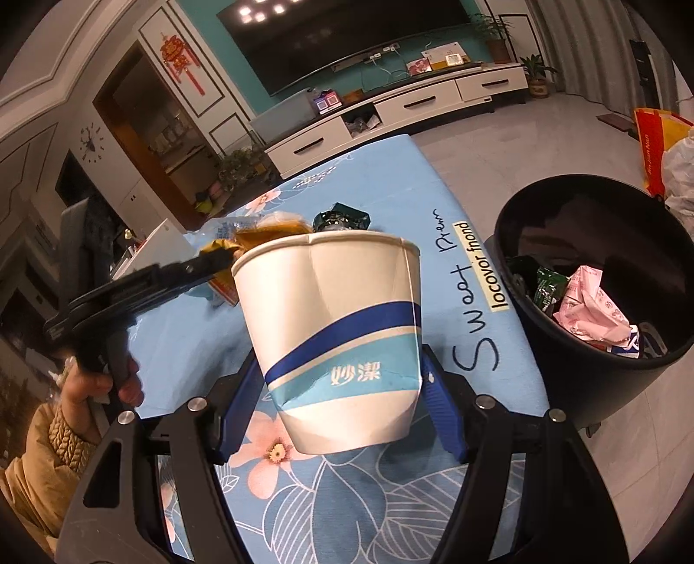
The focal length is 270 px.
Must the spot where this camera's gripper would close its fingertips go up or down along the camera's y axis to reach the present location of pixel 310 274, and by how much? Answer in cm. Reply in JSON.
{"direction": "up", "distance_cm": 3.9}

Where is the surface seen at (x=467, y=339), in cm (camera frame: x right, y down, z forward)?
(8.1, 3.8, 15.9)

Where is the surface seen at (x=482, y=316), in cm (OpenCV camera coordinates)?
(9.4, 2.3, 16.4)

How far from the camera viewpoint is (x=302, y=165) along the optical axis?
5.860ft

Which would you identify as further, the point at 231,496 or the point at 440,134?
the point at 440,134

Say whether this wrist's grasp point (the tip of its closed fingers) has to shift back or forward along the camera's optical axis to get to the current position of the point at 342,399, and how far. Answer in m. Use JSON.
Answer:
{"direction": "back", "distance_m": 0.039}

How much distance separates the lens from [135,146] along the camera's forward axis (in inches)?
74.51

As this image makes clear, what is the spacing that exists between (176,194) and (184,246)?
100.27 inches

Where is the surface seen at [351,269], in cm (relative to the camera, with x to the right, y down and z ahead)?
(0.3, -0.5, 10.2)

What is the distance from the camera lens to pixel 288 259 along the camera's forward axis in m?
0.100

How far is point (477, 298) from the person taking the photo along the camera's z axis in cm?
17.4

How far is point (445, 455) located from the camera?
118mm

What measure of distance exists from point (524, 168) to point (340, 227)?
1.105 meters

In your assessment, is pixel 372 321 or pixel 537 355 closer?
pixel 372 321

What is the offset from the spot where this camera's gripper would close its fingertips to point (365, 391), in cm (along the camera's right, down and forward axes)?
(0.7, 0.3, -3.8)

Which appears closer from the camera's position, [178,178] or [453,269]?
[453,269]

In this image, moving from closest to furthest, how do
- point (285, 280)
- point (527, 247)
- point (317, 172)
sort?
point (285, 280) → point (527, 247) → point (317, 172)

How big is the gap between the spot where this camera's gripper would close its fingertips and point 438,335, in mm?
77

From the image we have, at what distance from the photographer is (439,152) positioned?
1.282 m

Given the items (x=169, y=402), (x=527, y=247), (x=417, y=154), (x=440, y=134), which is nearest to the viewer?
(x=527, y=247)

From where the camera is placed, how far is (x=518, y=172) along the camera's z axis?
879 mm

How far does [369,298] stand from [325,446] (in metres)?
0.059

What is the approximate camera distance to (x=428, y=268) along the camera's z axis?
8.51 inches

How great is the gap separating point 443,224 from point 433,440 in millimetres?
191

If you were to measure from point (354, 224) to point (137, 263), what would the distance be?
19.61 inches

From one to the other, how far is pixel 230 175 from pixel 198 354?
1986 mm

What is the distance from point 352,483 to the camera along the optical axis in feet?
0.419
